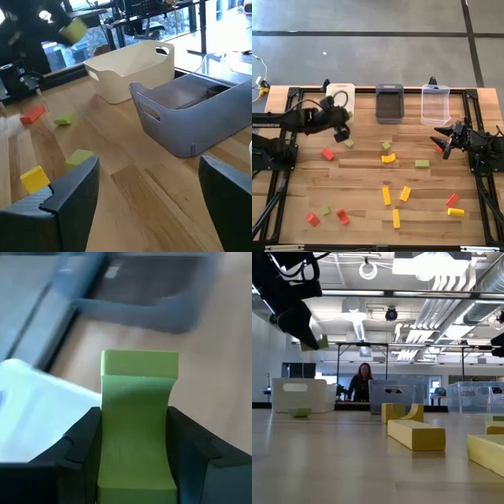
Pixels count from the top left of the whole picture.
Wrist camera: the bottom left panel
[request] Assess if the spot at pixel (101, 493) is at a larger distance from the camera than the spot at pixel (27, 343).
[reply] no
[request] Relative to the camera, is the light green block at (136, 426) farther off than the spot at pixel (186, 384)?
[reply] no
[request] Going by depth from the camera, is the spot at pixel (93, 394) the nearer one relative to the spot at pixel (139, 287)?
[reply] yes
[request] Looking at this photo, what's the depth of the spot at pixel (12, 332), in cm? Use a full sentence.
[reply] From the viewpoint of this photo, the spot at pixel (12, 332) is 197.7 centimetres away.
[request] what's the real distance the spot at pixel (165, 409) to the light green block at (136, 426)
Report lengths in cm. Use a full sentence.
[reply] The Euclidean distance from the spot at pixel (165, 409) to the light green block at (136, 426) measures 1.4 centimetres.
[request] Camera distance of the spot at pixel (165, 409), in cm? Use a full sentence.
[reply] Looking through the camera, the spot at pixel (165, 409) is about 9.3 centimetres away.
